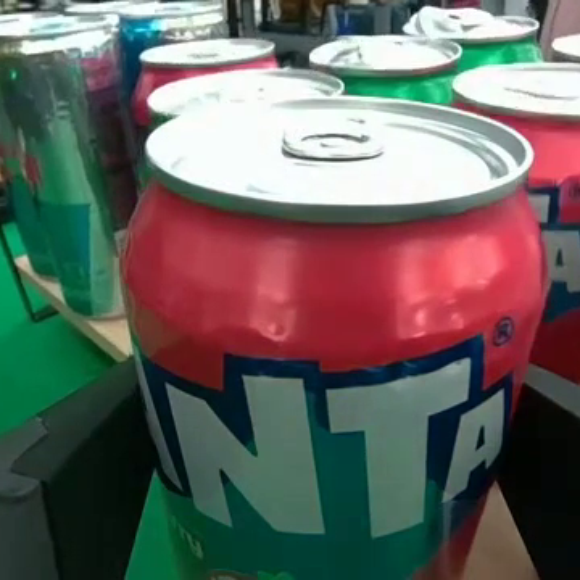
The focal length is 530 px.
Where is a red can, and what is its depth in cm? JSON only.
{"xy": [335, 345], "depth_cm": 6.1}
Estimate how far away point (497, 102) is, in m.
0.126
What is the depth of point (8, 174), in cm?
25.4
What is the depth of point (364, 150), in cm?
7.6
